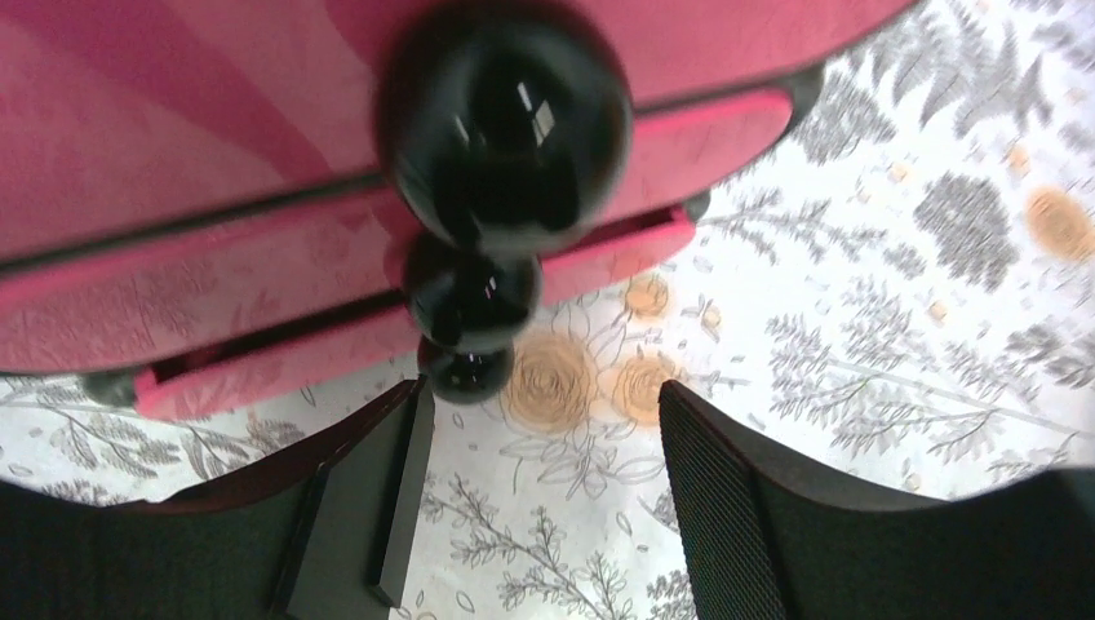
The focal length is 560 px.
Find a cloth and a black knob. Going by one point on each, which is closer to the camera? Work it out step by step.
Cloth: pixel (868, 309), depth ≈ 25.2 cm
Black knob: pixel (504, 106), depth ≈ 5.6 cm
Compare the depths: 5.6 < 25.2
Closer: black knob
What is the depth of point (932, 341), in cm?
25.4
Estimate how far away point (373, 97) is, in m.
0.069
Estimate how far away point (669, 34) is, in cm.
7.9
